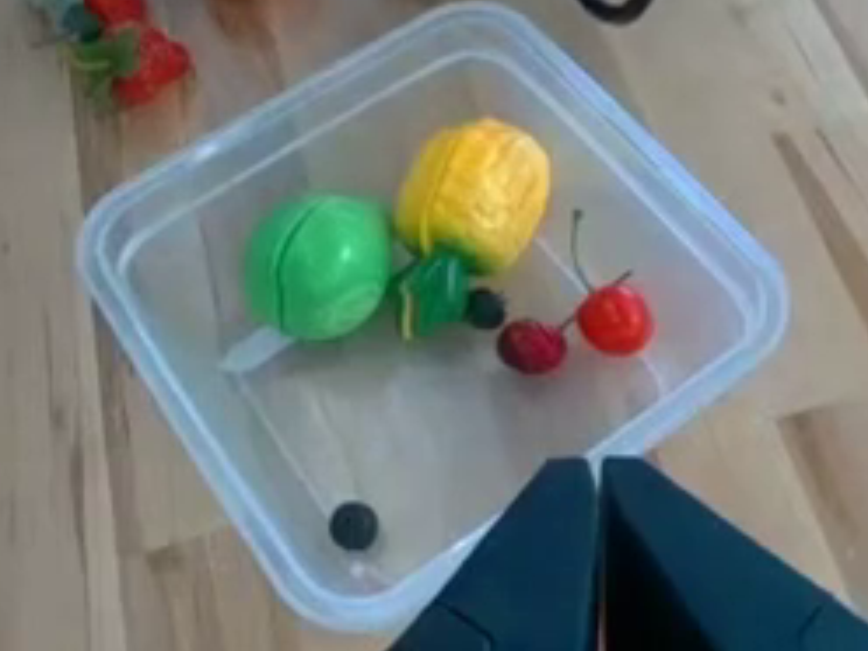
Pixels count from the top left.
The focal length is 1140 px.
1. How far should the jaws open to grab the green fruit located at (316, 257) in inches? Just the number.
1.9
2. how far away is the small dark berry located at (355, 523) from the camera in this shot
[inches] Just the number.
14.4
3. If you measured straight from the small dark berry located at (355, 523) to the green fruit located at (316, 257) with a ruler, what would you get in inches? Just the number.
3.5
